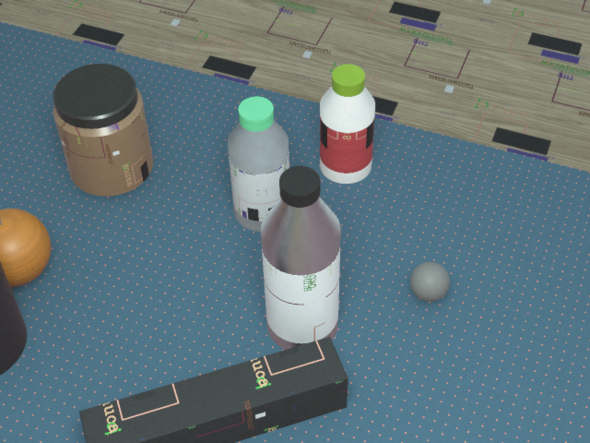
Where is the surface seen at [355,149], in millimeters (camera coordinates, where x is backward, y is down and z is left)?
(-943, -67, -57)

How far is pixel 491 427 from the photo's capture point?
804mm

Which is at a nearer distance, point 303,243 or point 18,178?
point 303,243

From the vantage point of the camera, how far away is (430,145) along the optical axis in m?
1.010

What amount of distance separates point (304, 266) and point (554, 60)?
72.86 inches

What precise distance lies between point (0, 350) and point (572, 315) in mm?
488

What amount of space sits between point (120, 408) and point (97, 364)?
91 mm

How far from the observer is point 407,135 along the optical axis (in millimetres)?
1020

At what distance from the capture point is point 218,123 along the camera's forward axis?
1.036 meters

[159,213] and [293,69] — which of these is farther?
[293,69]

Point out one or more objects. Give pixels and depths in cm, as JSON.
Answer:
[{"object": "ball", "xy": [430, 281], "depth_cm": 86.0}, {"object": "bottle", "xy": [256, 161], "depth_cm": 87.0}]

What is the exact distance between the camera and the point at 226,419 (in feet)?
2.516

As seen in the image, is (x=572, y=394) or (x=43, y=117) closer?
(x=572, y=394)

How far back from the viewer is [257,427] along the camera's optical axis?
0.793 metres

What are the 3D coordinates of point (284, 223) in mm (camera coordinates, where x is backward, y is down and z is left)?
(-747, 2, 8)

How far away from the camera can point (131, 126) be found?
3.008 feet

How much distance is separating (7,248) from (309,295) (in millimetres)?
269

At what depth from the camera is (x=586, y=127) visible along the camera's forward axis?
229.5 cm
